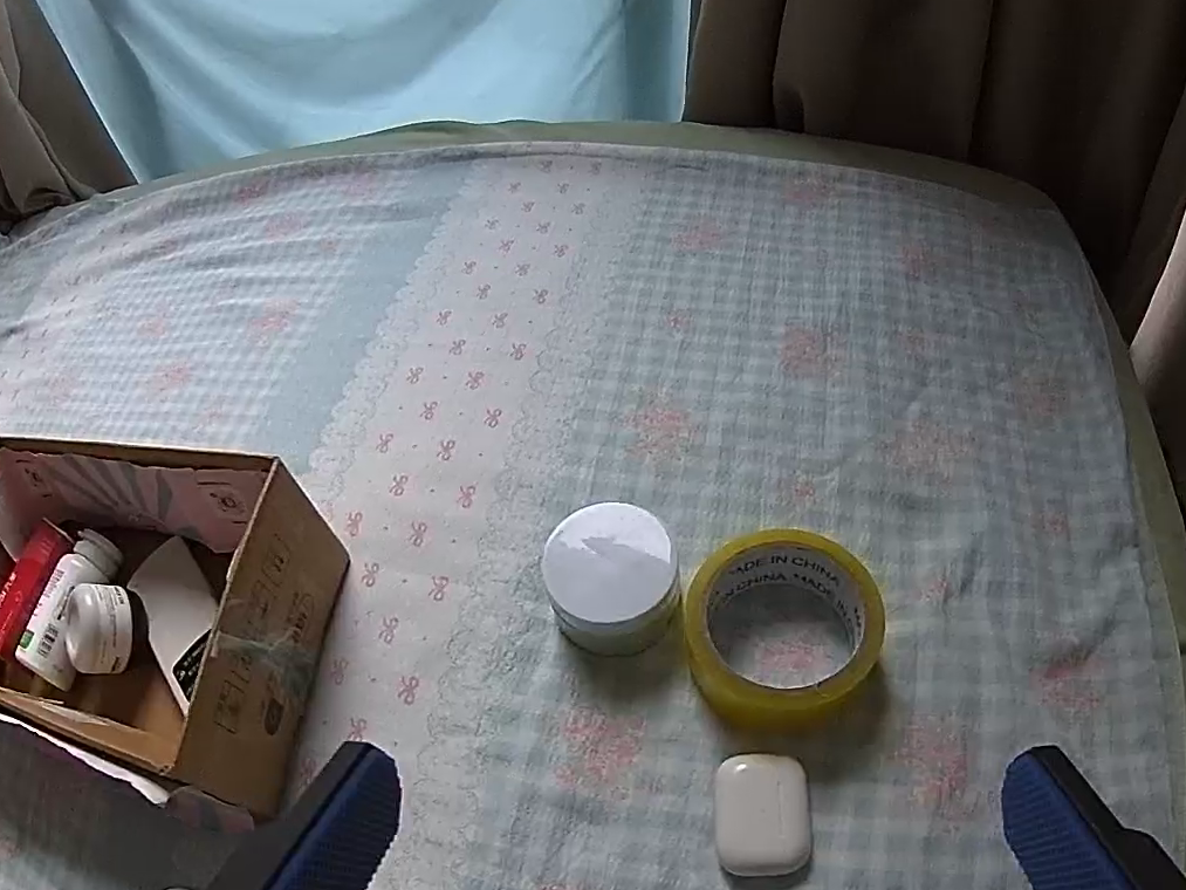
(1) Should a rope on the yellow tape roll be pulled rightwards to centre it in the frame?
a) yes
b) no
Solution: b)
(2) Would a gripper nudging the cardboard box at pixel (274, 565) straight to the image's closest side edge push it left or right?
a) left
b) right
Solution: a)
